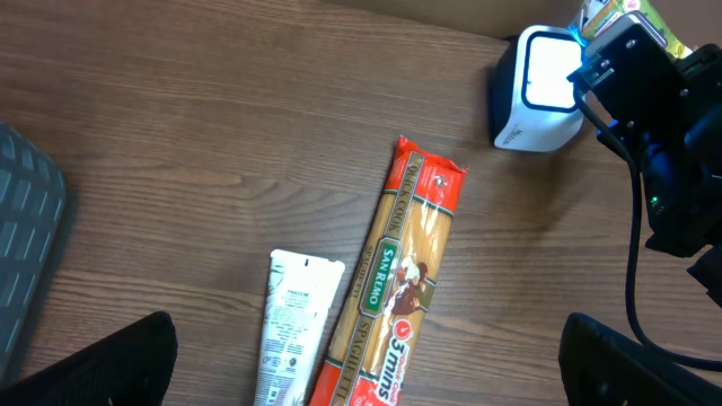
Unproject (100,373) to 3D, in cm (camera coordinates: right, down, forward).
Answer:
(-5.0, 3.2, 6.8)

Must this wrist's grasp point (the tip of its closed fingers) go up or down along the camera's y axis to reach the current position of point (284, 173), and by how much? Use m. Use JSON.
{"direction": "up", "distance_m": 0.069}

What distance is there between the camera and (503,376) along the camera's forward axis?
0.388 m

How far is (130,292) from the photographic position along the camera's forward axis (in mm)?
358

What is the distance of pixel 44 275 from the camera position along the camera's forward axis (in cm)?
34.4

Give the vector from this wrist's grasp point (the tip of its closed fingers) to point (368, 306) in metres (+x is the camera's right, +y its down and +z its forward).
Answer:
(0.006, 0.064, 0.254)

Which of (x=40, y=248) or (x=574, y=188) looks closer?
(x=40, y=248)

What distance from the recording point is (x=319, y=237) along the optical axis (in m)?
0.399

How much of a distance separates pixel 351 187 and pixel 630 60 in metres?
0.278

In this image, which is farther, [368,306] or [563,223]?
[563,223]

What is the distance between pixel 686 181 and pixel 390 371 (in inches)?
10.70

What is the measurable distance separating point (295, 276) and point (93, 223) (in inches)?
8.40

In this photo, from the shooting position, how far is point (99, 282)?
35.6 centimetres

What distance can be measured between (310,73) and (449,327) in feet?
1.105

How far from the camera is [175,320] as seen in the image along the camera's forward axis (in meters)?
0.357

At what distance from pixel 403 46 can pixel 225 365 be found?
0.427 meters

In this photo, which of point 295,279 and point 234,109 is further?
point 234,109

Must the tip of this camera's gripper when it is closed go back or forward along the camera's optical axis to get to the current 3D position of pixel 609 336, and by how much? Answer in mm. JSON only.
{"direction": "back", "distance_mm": 20}

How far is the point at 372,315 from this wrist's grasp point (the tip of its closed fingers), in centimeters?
26.0

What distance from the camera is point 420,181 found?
0.391 meters

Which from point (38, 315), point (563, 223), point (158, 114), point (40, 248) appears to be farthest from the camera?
point (563, 223)

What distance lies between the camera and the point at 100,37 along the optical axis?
1.386 feet

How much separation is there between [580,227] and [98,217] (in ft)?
1.786

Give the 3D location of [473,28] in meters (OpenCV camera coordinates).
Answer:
(0.149, -0.238, 0.493)

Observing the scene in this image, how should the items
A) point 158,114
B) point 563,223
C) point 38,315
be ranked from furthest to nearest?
point 563,223 > point 158,114 > point 38,315

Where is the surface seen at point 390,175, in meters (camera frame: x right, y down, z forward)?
(0.031, -0.032, 0.410)

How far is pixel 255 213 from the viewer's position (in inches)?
15.56
